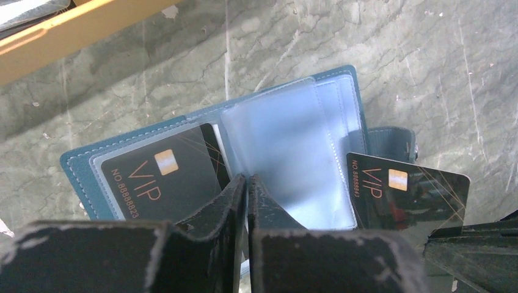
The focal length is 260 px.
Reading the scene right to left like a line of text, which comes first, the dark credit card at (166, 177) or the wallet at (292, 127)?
the wallet

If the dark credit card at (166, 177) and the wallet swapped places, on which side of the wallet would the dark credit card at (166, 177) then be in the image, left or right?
right

